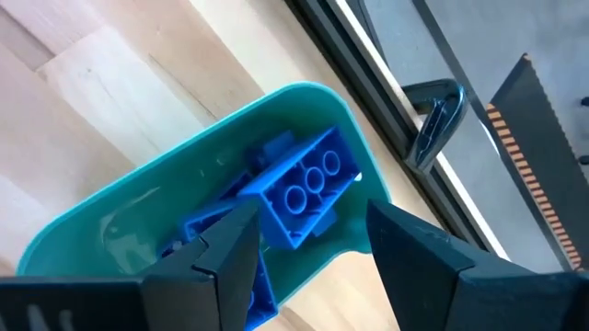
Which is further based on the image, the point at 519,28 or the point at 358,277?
the point at 519,28

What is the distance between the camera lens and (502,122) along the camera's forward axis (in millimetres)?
1572

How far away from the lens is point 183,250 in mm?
68

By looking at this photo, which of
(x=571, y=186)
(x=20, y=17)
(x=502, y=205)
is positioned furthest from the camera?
(x=571, y=186)

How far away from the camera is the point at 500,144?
62.35 inches

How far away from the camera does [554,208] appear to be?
1.807 meters

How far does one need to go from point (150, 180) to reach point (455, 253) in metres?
0.151

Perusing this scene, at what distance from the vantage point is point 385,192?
0.554 ft

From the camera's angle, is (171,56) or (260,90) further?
(260,90)

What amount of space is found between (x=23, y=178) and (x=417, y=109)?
0.842 ft

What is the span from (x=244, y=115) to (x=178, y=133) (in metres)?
0.057

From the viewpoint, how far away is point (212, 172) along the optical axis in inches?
7.25

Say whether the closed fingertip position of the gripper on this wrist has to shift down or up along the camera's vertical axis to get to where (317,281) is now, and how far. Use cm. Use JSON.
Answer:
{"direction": "down", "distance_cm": 6.9}

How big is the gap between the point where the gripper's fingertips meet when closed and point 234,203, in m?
0.051

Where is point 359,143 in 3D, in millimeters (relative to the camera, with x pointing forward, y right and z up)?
(163, 36, 11)

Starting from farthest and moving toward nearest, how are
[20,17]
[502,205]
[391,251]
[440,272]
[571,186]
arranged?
1. [571,186]
2. [502,205]
3. [20,17]
4. [391,251]
5. [440,272]

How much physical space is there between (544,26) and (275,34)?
90.57 inches

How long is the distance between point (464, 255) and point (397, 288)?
0.98 inches

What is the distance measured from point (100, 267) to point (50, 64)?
0.353 feet

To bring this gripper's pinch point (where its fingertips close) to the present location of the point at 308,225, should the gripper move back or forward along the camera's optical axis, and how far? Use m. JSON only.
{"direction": "forward", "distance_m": 0.032}

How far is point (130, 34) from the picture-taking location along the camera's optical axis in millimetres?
165

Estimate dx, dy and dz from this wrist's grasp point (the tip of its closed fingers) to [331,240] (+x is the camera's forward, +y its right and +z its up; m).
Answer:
(0.077, 0.013, -0.029)

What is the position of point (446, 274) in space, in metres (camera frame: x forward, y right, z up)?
(0.062, 0.032, -0.023)

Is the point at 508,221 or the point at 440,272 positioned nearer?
the point at 440,272

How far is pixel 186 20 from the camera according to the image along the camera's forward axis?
17.7 centimetres

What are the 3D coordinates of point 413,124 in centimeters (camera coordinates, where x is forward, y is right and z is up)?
(23.2, 9.3, 3.0)

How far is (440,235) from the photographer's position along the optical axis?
7.5 cm
